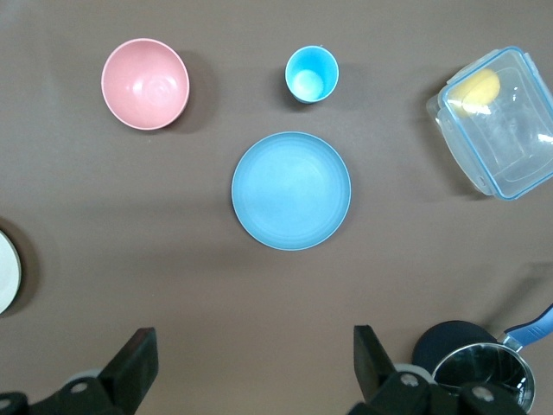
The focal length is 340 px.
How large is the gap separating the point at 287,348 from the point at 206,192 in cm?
32.5

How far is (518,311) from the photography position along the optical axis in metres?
0.608

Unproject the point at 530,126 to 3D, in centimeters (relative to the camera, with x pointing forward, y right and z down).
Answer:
(50.6, 38.6, -12.6)

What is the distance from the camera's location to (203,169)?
57.8 centimetres

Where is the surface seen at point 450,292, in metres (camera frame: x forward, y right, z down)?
(0.605, 0.314, 0.153)

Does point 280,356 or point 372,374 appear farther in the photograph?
point 280,356

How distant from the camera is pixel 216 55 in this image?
1.810 ft

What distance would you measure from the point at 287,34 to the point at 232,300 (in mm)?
469

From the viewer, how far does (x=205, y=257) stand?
1.966ft

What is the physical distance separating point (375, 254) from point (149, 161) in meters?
0.430

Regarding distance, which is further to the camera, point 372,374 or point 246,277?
point 246,277

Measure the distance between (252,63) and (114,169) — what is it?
0.979 feet

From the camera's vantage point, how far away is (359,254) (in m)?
0.597

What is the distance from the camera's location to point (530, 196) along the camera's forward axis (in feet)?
1.895

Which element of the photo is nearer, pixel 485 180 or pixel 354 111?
pixel 485 180

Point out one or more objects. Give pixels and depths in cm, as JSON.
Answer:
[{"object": "blue plate", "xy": [292, 190], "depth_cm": 58.2}, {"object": "beige plate", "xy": [5, 272], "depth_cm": 58.0}]

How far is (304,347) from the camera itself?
62.2 cm

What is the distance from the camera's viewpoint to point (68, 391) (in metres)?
0.101
